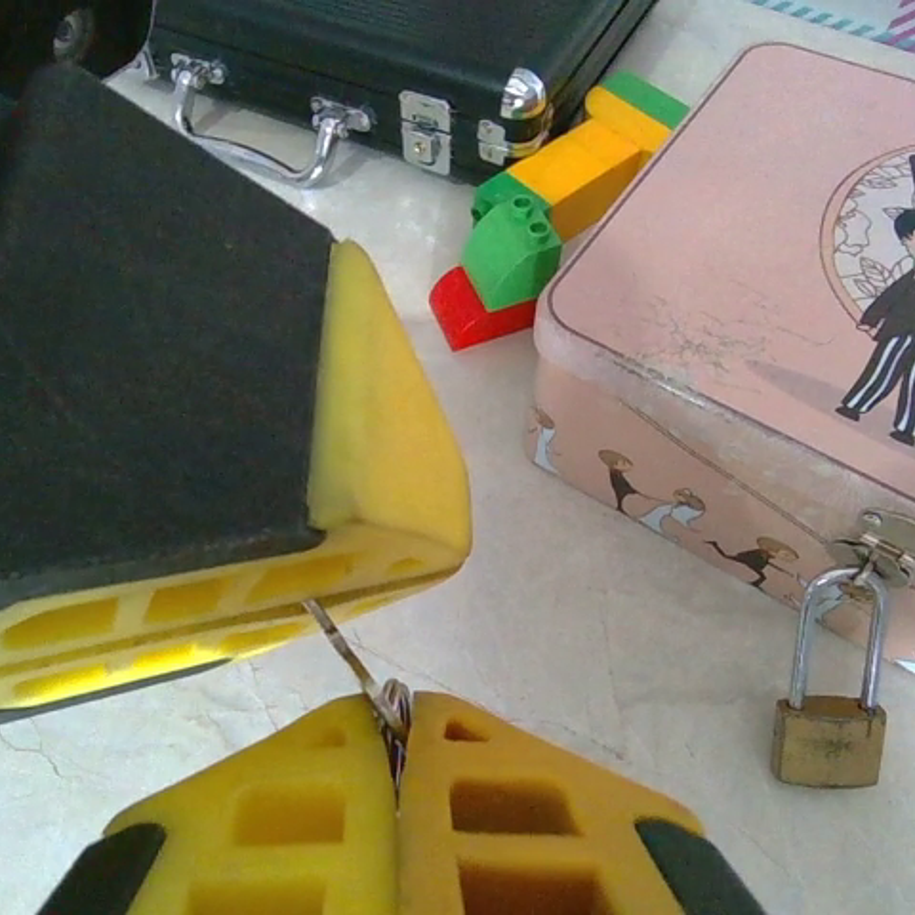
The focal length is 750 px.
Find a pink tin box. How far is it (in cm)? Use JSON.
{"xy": [774, 286], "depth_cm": 23.5}
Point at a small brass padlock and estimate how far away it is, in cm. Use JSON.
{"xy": [830, 732], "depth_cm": 22.7}
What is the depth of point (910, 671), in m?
0.255
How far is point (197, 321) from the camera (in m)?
0.068
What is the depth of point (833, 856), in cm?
23.1
